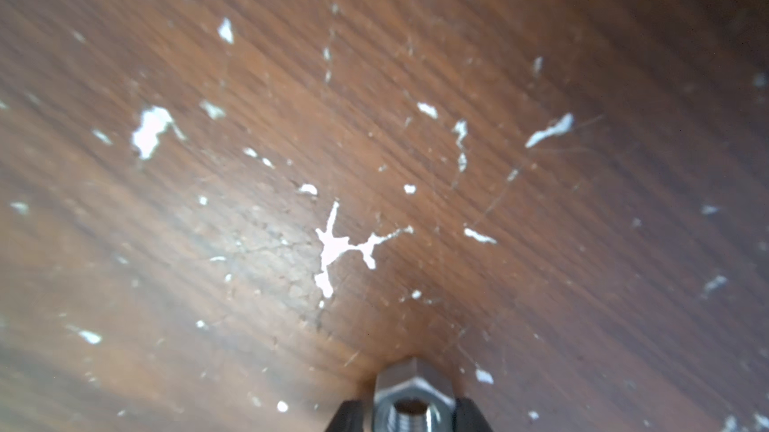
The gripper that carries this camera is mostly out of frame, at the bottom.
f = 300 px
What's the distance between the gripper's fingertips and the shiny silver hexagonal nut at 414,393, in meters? 0.012 m
